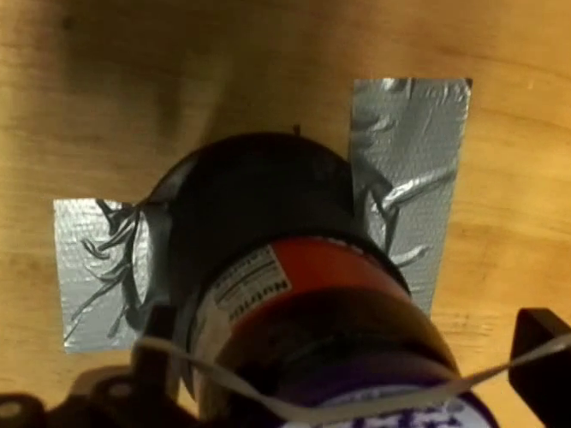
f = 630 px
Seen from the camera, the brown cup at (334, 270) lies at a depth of 18 cm.
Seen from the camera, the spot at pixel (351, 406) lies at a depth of 14 cm.
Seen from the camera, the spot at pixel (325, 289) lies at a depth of 17 cm.
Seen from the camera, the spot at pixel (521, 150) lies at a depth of 27 cm.
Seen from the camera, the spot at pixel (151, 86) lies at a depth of 23 cm.
